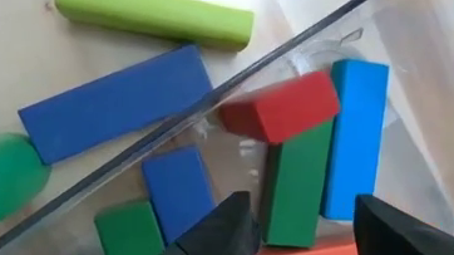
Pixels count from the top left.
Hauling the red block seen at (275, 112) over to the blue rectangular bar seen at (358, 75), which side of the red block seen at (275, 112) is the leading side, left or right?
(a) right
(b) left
a

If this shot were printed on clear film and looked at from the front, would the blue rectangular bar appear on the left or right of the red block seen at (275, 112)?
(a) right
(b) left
a

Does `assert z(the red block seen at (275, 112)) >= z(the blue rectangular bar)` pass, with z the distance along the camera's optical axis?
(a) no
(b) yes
a

